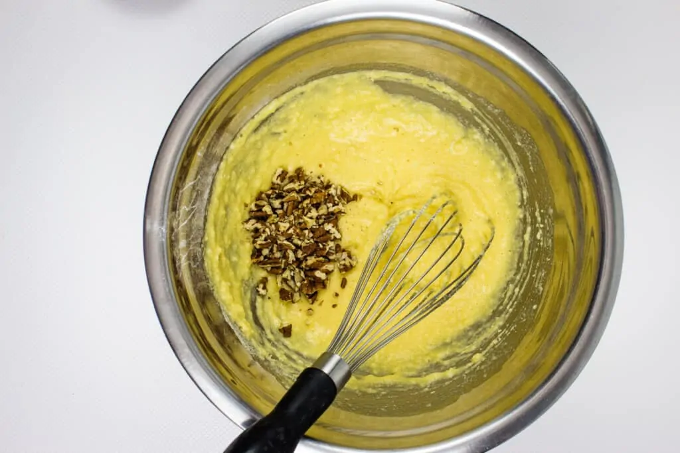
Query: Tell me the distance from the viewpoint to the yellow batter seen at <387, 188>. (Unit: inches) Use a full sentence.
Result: Measured from the camera, the yellow batter seen at <387, 188> is 23.0 in away.
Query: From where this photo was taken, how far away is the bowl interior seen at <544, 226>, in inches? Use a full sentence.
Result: In camera coordinates, the bowl interior seen at <544, 226> has a depth of 22.1 in.
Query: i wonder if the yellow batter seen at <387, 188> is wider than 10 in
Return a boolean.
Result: False
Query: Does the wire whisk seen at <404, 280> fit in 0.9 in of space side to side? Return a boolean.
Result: False
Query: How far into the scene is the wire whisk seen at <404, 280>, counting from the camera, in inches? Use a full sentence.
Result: The wire whisk seen at <404, 280> appears at a camera distance of 23.0 in.
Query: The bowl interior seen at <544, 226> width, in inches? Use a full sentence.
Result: The true width of the bowl interior seen at <544, 226> is 10.1 in.
